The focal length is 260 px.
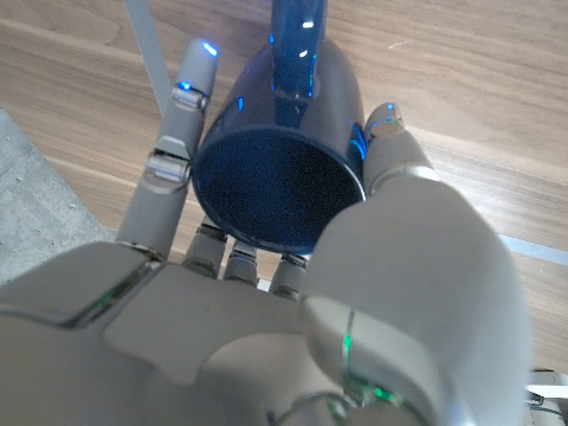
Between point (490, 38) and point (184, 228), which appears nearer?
point (490, 38)

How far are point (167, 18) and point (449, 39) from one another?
18.2 cm

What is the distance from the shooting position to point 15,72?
10.48 inches

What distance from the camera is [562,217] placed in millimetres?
212

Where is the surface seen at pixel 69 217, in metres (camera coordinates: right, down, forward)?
(-0.354, 0.007, 0.443)

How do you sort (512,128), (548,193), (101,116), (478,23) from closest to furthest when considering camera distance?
(478,23), (512,128), (548,193), (101,116)

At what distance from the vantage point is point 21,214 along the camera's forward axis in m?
0.372

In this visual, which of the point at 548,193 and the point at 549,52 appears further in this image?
the point at 548,193

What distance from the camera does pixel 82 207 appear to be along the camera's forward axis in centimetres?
46.3

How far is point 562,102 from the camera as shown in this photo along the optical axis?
0.156 m

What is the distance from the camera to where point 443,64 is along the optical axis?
0.522ft

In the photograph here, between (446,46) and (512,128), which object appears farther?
(512,128)

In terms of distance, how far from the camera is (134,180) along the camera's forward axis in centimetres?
35.2

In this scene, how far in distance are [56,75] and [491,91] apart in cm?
35.8

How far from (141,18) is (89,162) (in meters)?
0.231

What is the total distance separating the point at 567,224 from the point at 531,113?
119 millimetres

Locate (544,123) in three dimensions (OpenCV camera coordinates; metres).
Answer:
(0.169, -0.053, 0.166)

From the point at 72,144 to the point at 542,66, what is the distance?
1.462ft

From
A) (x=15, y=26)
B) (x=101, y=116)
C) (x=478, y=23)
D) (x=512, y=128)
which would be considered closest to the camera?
(x=478, y=23)

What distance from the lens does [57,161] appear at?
372 mm

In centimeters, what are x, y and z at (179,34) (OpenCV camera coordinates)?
(-7.5, -11.7, 19.3)

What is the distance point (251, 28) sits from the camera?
0.577 ft

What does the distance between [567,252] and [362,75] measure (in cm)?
25.1
